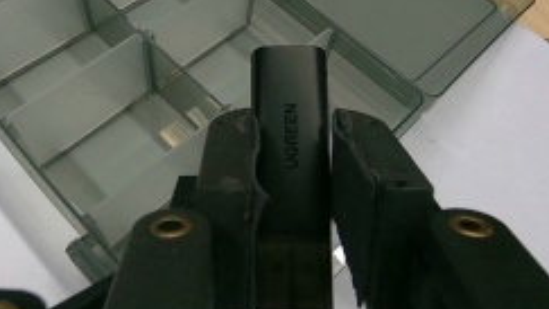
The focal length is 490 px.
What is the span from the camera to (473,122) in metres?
0.249

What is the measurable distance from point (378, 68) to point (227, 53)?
0.260 ft

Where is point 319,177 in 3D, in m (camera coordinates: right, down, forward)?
(0.008, 0.004, 0.092)

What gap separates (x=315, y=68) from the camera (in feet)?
0.314

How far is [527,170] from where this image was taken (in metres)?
0.241

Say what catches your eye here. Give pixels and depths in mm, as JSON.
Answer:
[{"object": "black block marked UGREEN", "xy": [290, 122], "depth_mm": 93}]

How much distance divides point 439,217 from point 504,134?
0.198 meters

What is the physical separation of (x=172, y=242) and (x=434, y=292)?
1.45 inches

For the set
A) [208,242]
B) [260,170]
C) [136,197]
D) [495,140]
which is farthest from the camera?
[495,140]

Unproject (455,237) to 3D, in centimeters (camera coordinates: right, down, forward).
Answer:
(2.5, 1.1, 7.0)

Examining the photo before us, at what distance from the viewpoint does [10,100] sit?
0.216 m

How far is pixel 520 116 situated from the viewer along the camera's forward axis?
0.835 ft

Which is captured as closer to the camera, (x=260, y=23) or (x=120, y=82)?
(x=120, y=82)

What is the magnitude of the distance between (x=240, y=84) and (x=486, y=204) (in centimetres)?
12.7

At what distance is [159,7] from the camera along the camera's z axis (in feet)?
0.830

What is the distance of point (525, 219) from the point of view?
228 mm

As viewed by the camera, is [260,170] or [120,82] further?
[120,82]

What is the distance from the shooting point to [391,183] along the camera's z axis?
0.074 m
